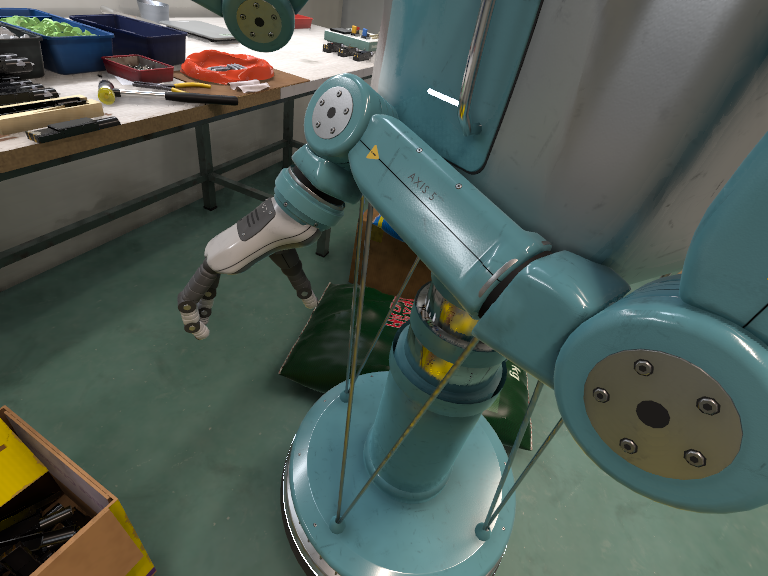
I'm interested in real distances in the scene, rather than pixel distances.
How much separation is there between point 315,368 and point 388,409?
0.521 meters

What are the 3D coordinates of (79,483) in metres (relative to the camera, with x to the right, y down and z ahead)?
(-0.365, 0.234, 0.476)

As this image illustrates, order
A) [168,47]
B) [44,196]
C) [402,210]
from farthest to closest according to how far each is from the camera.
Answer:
[44,196] > [168,47] > [402,210]

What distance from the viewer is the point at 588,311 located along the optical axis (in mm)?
194

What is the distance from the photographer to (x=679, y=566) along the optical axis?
97.5cm

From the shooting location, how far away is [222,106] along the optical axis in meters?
0.800

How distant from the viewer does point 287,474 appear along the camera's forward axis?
2.516 ft

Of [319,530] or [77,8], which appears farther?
[77,8]

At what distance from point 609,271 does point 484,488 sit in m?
0.664

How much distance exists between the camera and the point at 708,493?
0.523 feet

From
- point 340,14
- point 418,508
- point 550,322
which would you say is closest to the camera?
point 550,322

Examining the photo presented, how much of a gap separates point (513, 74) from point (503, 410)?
991 mm

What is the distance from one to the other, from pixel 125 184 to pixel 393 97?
156.0cm

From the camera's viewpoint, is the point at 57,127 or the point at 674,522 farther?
the point at 674,522

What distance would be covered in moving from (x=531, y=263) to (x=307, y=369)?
38.24 inches

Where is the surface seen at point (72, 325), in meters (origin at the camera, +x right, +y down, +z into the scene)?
(-0.949, 0.114, 1.210)

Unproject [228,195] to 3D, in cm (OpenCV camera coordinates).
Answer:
(-77.4, -46.0, 197.8)

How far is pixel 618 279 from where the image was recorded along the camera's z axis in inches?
8.85

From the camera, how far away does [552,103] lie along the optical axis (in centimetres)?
21.9

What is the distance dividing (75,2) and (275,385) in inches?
49.36

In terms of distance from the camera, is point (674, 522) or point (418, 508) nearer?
point (418, 508)

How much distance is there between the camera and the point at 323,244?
65.93 inches

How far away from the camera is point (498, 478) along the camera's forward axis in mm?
780
